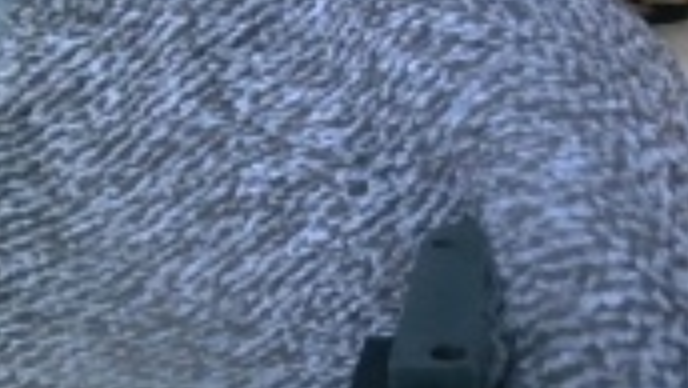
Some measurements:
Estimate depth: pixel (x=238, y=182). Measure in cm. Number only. 10.1
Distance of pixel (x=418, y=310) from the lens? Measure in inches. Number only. 3.0
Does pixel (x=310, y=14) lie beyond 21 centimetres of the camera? No.
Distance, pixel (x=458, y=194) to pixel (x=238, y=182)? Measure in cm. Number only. 2.5
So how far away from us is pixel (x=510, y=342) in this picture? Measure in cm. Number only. 7.8
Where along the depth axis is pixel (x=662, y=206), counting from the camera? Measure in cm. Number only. 8.3
